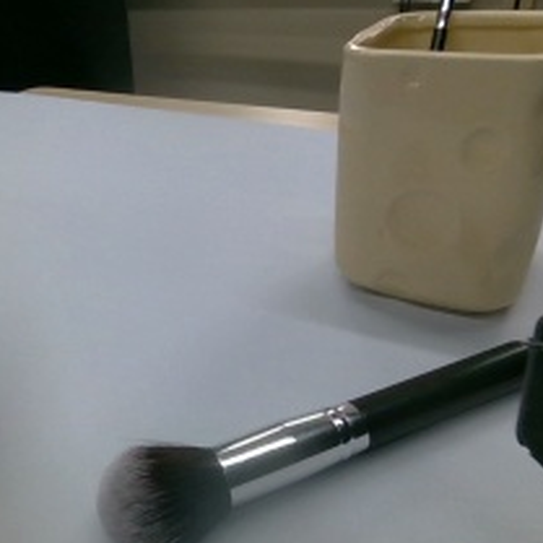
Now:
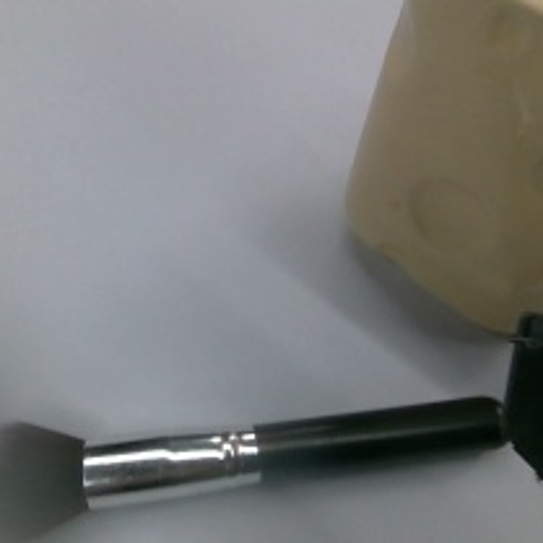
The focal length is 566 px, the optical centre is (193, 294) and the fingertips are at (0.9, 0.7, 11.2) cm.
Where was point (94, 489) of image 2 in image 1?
[236, 479]
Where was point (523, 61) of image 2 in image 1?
[429, 86]
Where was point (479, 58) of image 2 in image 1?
[402, 96]
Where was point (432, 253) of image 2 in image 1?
[417, 259]
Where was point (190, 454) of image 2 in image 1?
[307, 429]
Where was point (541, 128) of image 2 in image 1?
[455, 121]
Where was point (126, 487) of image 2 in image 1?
[263, 470]
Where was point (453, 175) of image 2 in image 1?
[412, 184]
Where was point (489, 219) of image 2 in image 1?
[447, 205]
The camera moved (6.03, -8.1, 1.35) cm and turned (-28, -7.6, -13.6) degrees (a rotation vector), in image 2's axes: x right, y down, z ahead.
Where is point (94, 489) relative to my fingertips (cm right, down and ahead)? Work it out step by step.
Same point in image 1: (236, 479)
Lens distortion: small
With the camera's turn undone = (236, 479) rotated by (28, 7.6, 13.6) degrees = (299, 212)
Parallax in y = 212 − 489 = -277 px
Pixels from centre = 212 − 294 = -82 px
Depth = (focal length × move down − pixels from centre × move ahead) ÷ parallax = (566 × (-8.1) − (-82) × 1.35) ÷ (-277) = (-4584.6 − (-110.7)) ÷ (-277) = -4473.9 ÷ (-277) = 16.2 cm
Right of the camera = (x − centre x) × depth ÷ focal length = (94 − 193) × 16.2 ÷ 566 = -2.8 cm
Down from the camera = (y − centre y) × depth ÷ focal length = (489 − 294) × 16.2 ÷ 566 = 5.6 cm
Offset = (right, down, depth) − fingertips = (-2.8, 5.6, 16.2) − (0.9, 0.7, 11.2) = (-3.7, 4.9, 5.0) cm
Between the fingers? no
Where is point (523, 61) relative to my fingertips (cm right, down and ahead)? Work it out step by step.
Same point in image 1: (429, 86)
Lens distortion: small
With the camera's turn undone = (429, 86) rotated by (28, 7.6, 13.6) degrees = (747, -260)
Parallax in y = -260 − 61 = -321 px
Pixels from centre = -260 − 294 = -554 px
Depth = (focal length × move down − pixels from centre × move ahead) ÷ parallax = (566 × (-8.1) − (-554) × 1.35) ÷ (-321) = (-4584.6 − (-747.9)) ÷ (-321) = -3836.7 ÷ (-321) = 12.0 cm
Right of the camera = (x − centre x) × depth ÷ focal length = (523 − 193) × 12.0 ÷ 566 = 7.0 cm
Down from the camera = (y − centre y) × depth ÷ focal length = (61 − 294) × 12.0 ÷ 566 = -4.9 cm
Offset = (right, down, depth) − fingertips = (7.0, -4.9, 12.0) − (0.9, 0.7, 11.2) = (6.1, -5.6, 0.8) cm
Between the fingers? no
